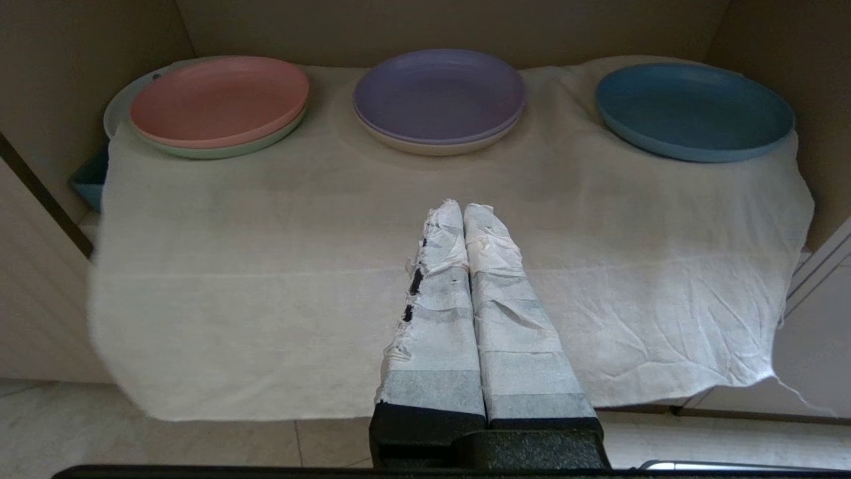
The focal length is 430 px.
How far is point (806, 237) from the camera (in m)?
0.437
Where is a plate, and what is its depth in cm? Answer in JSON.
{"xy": [695, 110], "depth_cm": 49.3}
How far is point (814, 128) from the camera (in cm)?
43.6
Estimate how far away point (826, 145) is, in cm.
42.1
